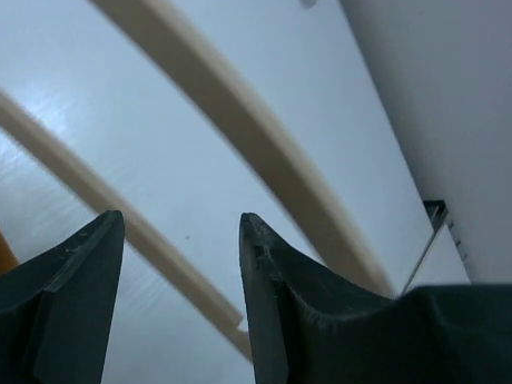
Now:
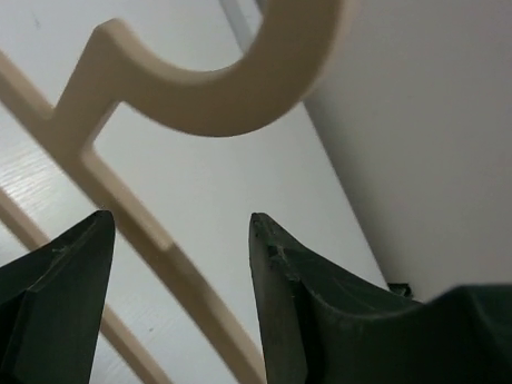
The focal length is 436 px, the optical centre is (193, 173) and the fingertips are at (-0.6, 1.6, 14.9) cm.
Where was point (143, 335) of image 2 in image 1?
[179, 242]
